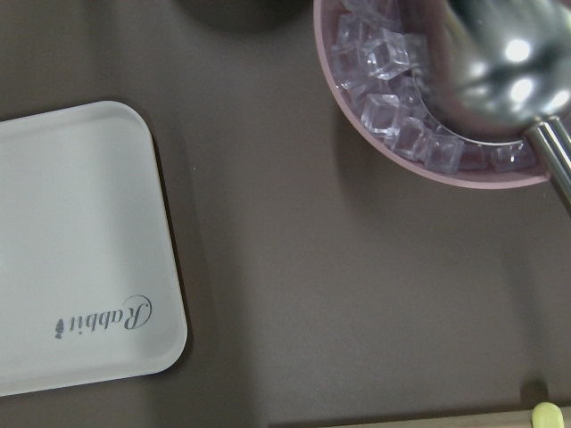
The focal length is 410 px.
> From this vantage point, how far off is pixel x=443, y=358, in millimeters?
That's 327 millimeters.
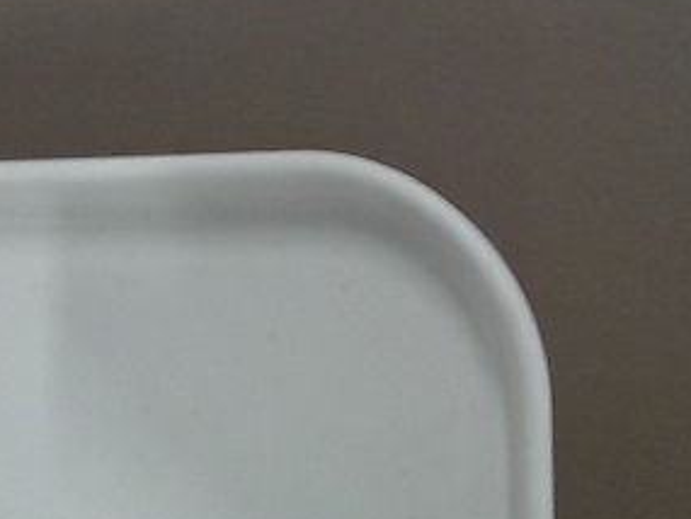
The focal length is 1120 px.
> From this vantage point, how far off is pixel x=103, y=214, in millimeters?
That's 194 millimeters.
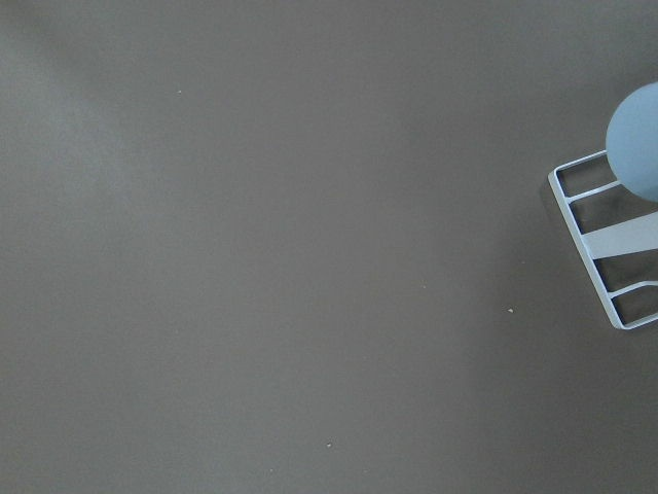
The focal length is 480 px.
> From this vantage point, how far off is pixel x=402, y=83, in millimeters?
That's 406 millimeters.
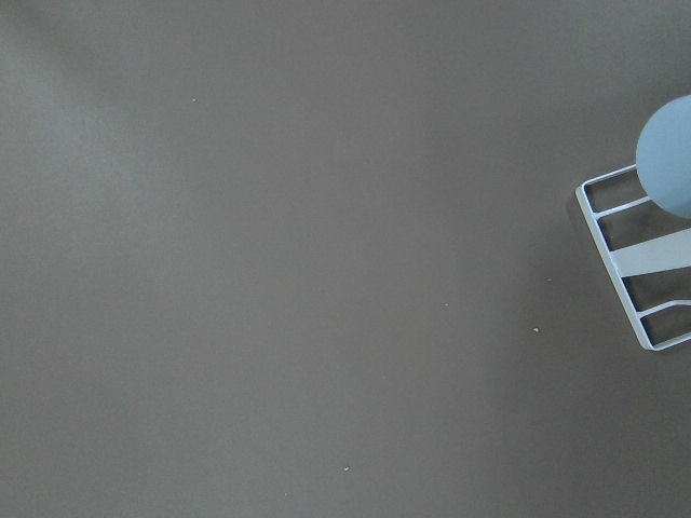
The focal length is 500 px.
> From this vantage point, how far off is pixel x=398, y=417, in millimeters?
That's 384 millimeters.
